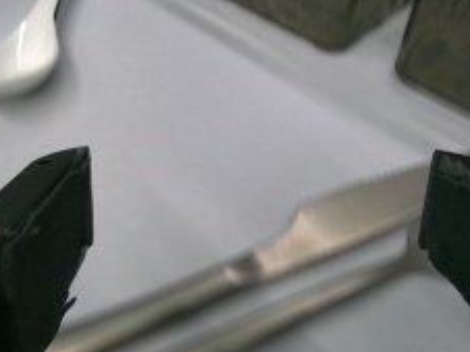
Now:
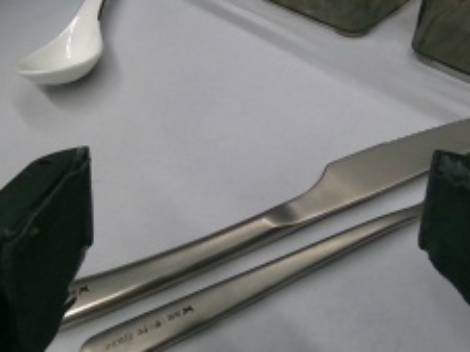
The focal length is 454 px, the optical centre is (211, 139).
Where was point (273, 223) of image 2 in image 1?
[236, 280]
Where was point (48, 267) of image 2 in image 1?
on the gripper
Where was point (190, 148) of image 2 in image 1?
[149, 179]
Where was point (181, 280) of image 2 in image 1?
[132, 343]
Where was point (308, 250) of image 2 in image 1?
[275, 312]
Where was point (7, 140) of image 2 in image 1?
out of view
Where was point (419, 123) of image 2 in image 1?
[400, 157]
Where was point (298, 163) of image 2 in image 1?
[267, 201]
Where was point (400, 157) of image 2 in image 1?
[379, 198]
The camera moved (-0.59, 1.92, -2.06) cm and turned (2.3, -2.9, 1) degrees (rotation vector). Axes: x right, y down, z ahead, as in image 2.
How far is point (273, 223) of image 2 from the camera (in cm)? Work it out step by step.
In image 1: (236, 280)
Lens distortion: small
With the camera's turn undone = (236, 280) rotated by (-2.3, 2.9, -1) degrees = (262, 300)
Parallax in y = 300 − 223 = 77 px
Pixels from centre = 300 − 139 = 161 px
Depth = (focal length × move down − pixels from centre × move ahead) / parallax = (454 × 1.92 − 161 × (-2.06)) / 77 = (871.68 − (-331.66)) / 77 = 1203.34 / 77 = 15.6 cm
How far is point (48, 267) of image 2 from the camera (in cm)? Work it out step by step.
In image 1: it moves with the camera, so can't triangulate
Estimated depth ≈ 7.3 cm
